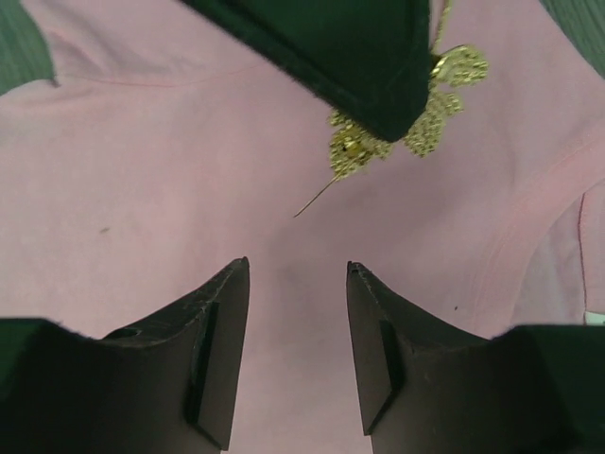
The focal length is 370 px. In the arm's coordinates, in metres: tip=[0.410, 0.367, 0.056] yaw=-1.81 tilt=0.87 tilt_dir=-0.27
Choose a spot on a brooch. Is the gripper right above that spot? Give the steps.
Brooch: pixel (430, 121)
Going straight down, the gripper lands at: (295, 263)
Error right in the picture ~ 0.031 m
Error up in the picture ~ 0.043 m
Picture right, in the arm's axes = (cos(yaw), sin(yaw)) = (cos(-1.81), sin(-1.81)) = (-0.237, -0.972)
Picture up, in the arm's axes = (-sin(yaw), cos(yaw)) = (0.972, -0.237)
Move = error right * picture right + error up * picture up = 0.031 * (-0.237, -0.972) + 0.043 * (0.972, -0.237) = (0.034, -0.040) m
New position = tip + move = (0.410, 0.367) + (0.034, -0.040) = (0.444, 0.327) m
Distance to move = sqrt(0.034**2 + (-0.040)**2) = 0.052 m
Lined up (within 0.02 m)? 0.052 >= 0.02, so no
